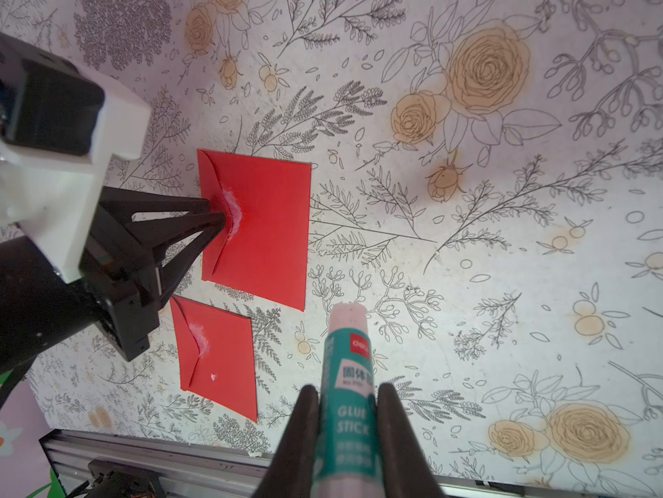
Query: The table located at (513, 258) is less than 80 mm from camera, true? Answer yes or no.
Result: No
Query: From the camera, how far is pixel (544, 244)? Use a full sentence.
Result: The distance between the lens and pixel (544, 244) is 146 mm.
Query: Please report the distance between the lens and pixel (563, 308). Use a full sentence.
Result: By my estimate, pixel (563, 308) is 149 mm from the camera.
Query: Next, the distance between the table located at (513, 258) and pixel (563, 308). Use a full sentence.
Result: The 3D distance between the table located at (513, 258) and pixel (563, 308) comes to 37 mm.
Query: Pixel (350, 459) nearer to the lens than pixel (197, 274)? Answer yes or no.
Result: Yes
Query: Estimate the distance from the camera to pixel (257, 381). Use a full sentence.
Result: From the viewpoint of this photo, pixel (257, 381) is 269 mm away.
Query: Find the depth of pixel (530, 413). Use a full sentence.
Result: Looking through the camera, pixel (530, 413) is about 171 mm away.
